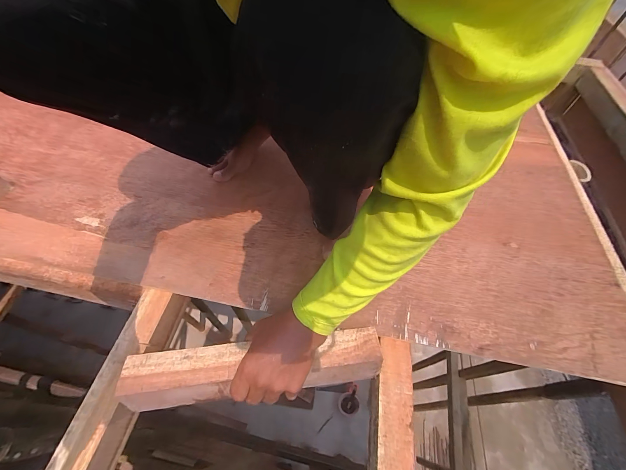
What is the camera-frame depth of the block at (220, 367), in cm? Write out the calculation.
Opposite edges: (117, 385), (381, 352)
Physical span parallel to the image plane ~ 37.3 cm
Span in the image = sqrt((381 - 117)**2 + (385 - 352)**2) = 266 px
Focal length ~ 270 px
Depth = focal length * physical span / span in the image = 270 * 37.3 / 266 = 37.9 cm
